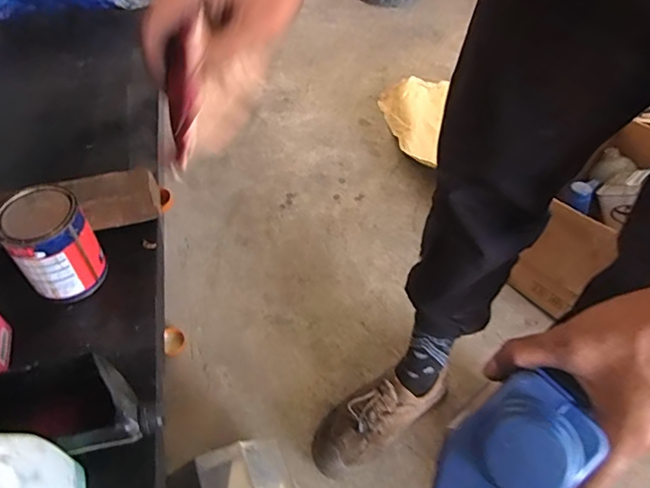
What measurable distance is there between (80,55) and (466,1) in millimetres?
1515

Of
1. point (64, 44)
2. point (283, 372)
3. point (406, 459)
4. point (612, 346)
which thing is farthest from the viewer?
point (64, 44)

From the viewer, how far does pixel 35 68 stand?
105.7 centimetres

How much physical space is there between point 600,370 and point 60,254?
593mm

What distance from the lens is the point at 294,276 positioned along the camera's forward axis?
1134 millimetres

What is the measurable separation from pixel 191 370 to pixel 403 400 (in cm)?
41.1

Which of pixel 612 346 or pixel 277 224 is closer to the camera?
pixel 612 346

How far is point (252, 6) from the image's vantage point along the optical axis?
1.068 ft

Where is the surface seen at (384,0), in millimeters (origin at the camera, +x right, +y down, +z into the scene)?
(219, -917, 1891)

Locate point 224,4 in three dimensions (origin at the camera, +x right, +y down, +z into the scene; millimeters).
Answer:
(-68, -160, 324)

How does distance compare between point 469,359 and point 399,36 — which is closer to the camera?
point 469,359

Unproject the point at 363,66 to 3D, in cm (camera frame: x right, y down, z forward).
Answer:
(12.5, -60.3, 169.2)

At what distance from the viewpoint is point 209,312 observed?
1.041m

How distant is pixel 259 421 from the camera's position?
0.906 meters

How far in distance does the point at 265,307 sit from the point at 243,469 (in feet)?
1.410

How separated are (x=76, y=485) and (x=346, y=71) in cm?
147.4

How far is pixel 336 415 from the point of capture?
86.6cm

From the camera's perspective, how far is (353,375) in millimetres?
968

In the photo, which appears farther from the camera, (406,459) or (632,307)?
(406,459)

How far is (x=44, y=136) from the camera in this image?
0.968 meters

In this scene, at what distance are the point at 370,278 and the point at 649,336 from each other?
79.3cm

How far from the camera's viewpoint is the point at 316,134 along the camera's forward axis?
1457 millimetres

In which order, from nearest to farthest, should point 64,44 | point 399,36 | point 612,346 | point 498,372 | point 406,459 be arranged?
point 612,346 < point 498,372 < point 406,459 < point 64,44 < point 399,36
